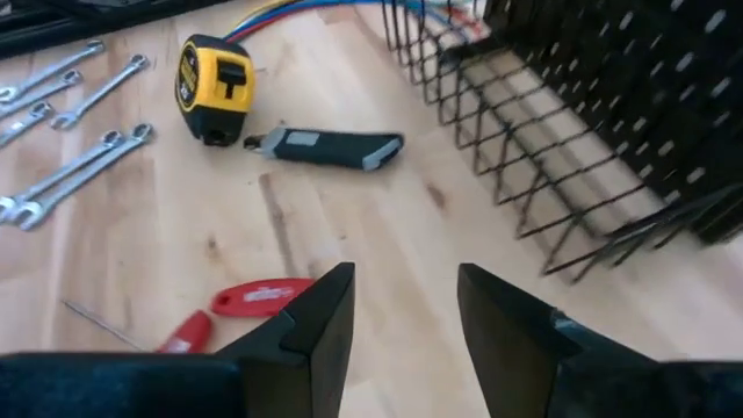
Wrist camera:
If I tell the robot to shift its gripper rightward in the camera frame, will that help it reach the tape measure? no
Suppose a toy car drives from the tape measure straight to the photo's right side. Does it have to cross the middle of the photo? yes
